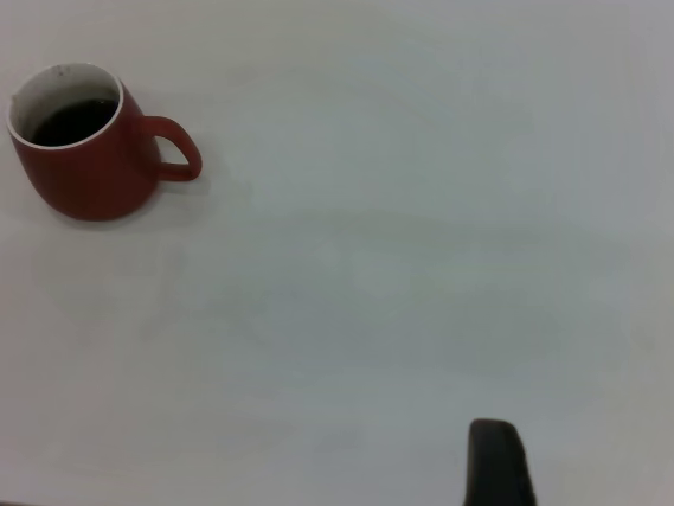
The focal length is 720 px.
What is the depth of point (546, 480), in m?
0.474
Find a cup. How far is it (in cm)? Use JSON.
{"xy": [89, 165], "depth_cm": 50.2}
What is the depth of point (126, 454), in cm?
47.5
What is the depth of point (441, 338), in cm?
51.9
